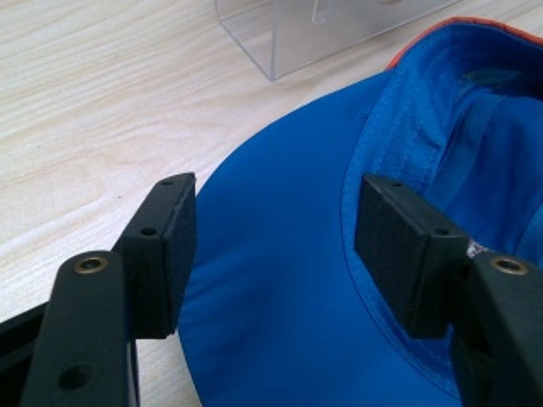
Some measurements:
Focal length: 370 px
<question>Distance to the point at (61, 204) exceeds distance to the point at (206, 341) by how much? Answer in centimeters. Number only.</question>
<answer>3.5</answer>
<question>What's the camera's distance to the blue brim at pixel (275, 280)? Answer in centimeters. Number only.</question>
<answer>13.5</answer>
<question>Tell me how far into the scene the point at (360, 307) sits, measured from the camera. Answer in centimeters. Number only.</question>
<answer>13.6</answer>
<question>Tell me if the point at (396, 151) is farther away than the point at (109, 63).</question>
<answer>No.</answer>
<question>Along the viewing direction, how far away is the point at (9, 285)? Answer in centimeters. Number only.</question>
<answer>14.1</answer>
